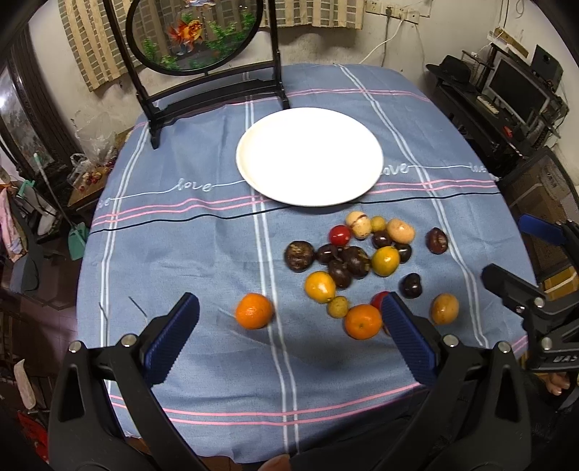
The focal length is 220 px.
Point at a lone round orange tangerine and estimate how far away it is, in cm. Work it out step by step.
Location: (254, 311)
Edges: (240, 300), (268, 324)
Size in the image = √((268 − 240)² + (324 − 300)²) = 37 px
True size ≈ 4.4 cm
Distance from the camera = focal length × true size ÷ size in the image = 220 × 4.4 ÷ 37 = 26.2 cm
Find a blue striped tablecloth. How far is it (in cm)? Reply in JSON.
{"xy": [188, 246], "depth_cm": 32.0}
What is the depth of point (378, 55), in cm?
87.8
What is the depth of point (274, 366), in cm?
23.8
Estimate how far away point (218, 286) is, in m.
0.29
